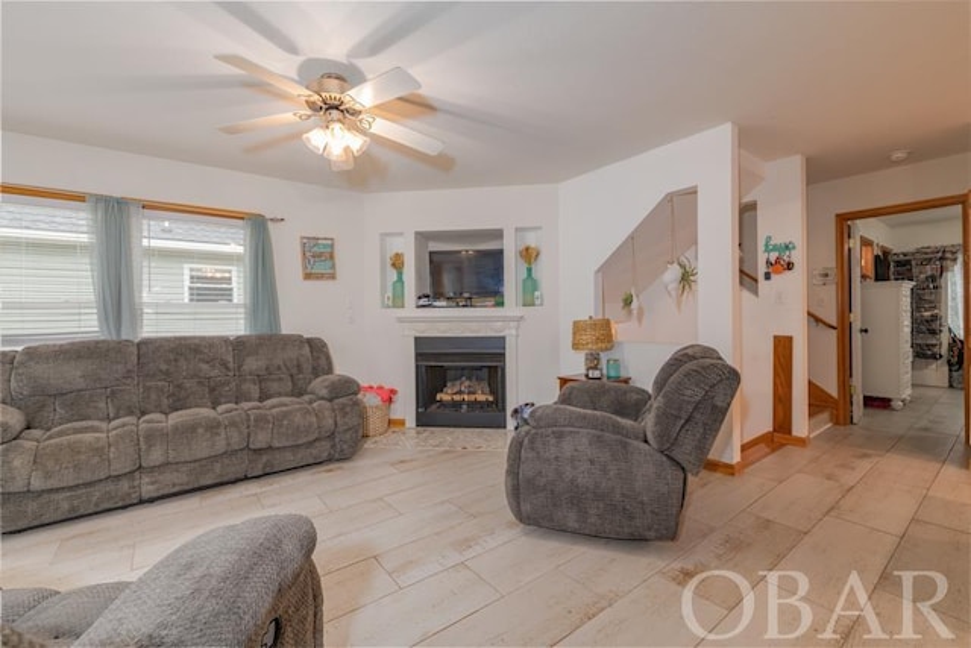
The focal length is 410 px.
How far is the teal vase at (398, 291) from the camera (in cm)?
429.3
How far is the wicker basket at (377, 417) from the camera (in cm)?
384.8
